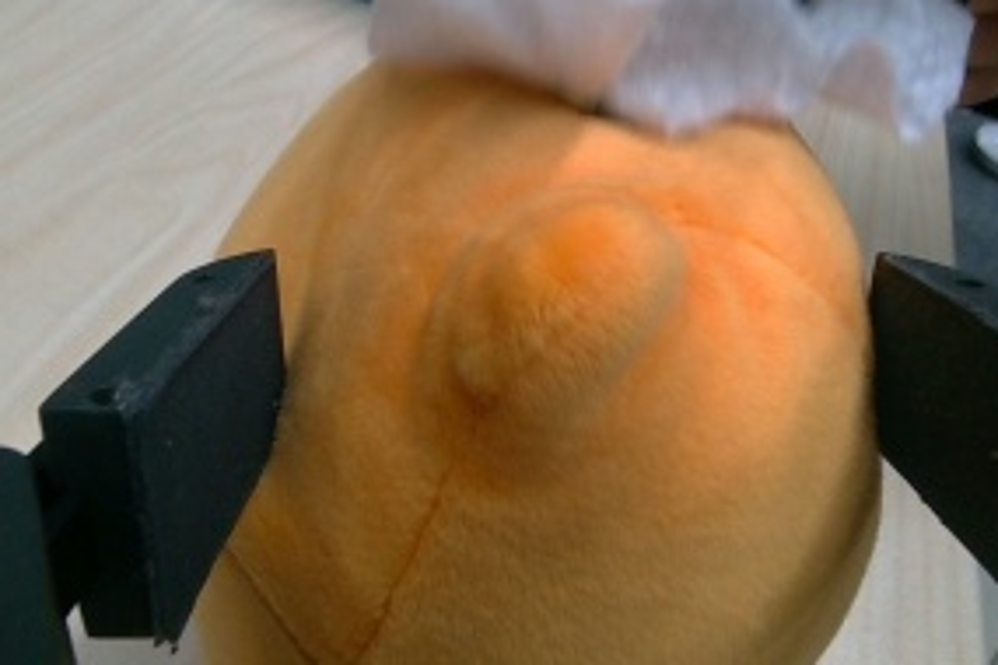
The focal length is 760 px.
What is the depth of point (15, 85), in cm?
25.6
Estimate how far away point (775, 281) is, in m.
0.078
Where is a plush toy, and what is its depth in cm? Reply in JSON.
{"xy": [569, 484], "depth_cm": 7.9}
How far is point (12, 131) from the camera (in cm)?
24.1
